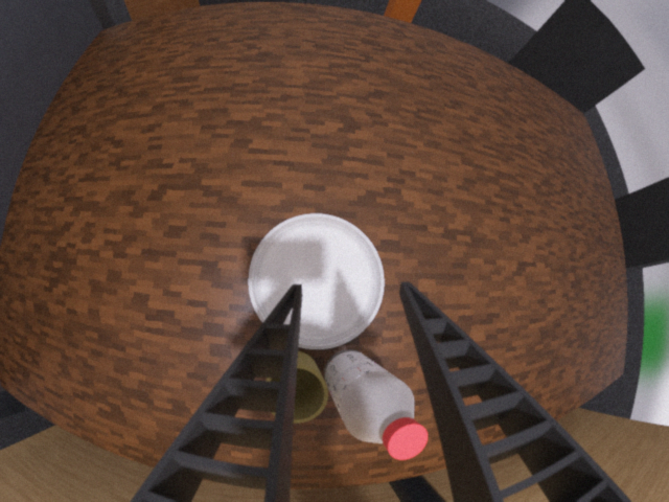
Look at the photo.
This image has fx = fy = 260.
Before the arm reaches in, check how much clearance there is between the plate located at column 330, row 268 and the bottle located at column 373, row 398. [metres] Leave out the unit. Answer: 0.012
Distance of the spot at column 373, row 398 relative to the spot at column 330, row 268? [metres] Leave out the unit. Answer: 0.200
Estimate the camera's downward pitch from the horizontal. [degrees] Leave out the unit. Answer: 76
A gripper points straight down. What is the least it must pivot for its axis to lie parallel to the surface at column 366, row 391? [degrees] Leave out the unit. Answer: 27
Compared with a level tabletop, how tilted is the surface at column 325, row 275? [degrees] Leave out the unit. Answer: 0
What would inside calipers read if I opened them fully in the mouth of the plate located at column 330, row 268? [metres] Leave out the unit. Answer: 0.170
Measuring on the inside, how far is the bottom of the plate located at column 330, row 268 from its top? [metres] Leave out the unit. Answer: 0.015
